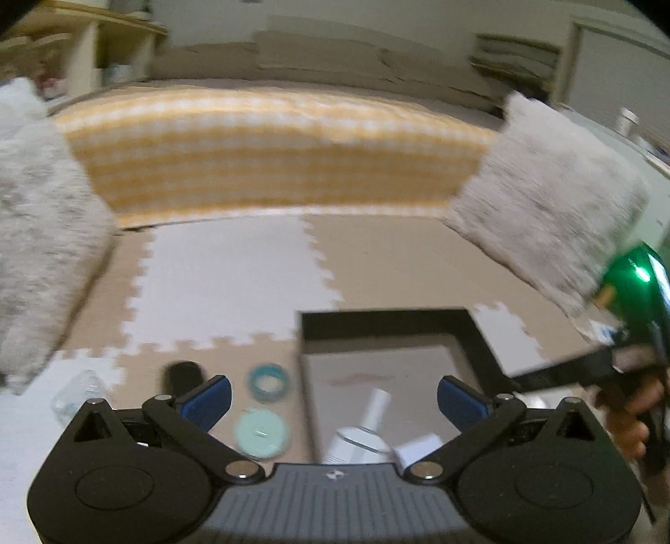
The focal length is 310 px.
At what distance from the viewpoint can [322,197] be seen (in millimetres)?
576

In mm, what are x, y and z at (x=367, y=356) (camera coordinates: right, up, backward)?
(38, -59, -357)

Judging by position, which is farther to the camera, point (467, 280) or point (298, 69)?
point (298, 69)

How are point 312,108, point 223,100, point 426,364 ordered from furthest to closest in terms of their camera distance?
point 312,108
point 223,100
point 426,364

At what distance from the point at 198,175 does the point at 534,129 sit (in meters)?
0.643

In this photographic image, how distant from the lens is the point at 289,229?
1.774 ft

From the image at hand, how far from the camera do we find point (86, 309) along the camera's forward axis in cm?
34.1

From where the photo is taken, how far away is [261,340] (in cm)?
35.9

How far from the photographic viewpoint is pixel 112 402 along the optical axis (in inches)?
10.24

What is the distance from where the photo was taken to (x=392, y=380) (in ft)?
1.105

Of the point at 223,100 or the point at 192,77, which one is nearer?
the point at 223,100

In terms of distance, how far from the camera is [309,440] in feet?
0.903

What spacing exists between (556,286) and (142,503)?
65.1 centimetres

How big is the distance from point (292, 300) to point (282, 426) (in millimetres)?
186

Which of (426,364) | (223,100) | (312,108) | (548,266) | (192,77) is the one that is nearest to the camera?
(426,364)

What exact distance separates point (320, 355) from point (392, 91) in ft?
5.272

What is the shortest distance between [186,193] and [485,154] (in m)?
0.605

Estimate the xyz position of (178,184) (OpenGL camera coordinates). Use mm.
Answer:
(-270, 211, -468)

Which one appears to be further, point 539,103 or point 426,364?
point 539,103

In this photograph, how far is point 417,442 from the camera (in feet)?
0.858

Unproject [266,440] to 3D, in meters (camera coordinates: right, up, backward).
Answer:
(-0.061, -0.121, -0.258)

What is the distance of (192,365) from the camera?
28.8 cm

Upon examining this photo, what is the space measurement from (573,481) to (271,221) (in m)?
0.569
